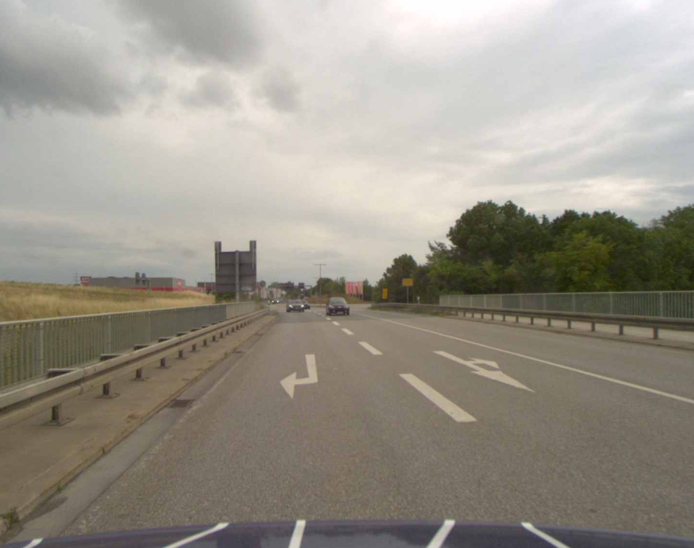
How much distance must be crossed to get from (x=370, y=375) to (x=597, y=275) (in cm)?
3480

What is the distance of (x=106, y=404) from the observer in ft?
19.5

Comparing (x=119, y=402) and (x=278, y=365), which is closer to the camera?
(x=119, y=402)

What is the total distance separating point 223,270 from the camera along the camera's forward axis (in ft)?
124

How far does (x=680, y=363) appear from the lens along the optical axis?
9653 mm

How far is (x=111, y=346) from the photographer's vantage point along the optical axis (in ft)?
26.6

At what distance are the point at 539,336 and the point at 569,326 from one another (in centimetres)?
288

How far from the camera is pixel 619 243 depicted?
3850cm

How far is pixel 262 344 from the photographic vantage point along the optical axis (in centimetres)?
1460

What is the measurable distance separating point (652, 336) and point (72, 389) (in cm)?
1545

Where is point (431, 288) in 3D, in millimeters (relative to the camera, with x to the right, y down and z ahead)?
(8199, 1567, 45099)

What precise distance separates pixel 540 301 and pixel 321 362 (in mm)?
17890

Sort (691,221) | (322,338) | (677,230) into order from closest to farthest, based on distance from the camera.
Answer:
(322,338) → (677,230) → (691,221)

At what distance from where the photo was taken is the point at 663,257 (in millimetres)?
39098

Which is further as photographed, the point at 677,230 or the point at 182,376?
the point at 677,230

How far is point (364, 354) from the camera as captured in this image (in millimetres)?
11459

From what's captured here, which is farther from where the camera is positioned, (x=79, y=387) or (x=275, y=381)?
(x=275, y=381)

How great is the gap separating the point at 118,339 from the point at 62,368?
6.97 ft

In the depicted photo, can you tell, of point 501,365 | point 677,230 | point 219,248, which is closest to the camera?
point 501,365

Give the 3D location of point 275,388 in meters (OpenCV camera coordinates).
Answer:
(-1.31, 2.07, 7.68)

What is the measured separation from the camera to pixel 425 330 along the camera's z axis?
18.1 m

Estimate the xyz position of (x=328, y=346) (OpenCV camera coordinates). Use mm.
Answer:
(-638, 2223, 13208)

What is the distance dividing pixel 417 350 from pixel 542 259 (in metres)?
34.6
